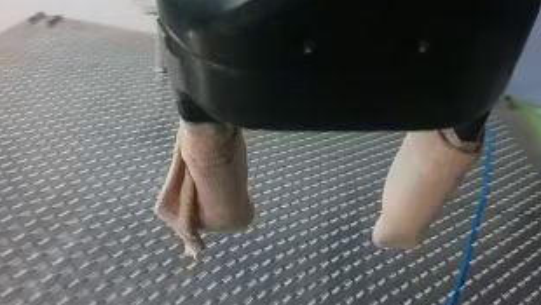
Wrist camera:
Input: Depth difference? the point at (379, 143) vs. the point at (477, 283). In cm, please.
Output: 21.6 centimetres.
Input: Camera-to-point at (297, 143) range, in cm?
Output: 65.0 centimetres.
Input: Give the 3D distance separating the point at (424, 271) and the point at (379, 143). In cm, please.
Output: 24.3 centimetres.
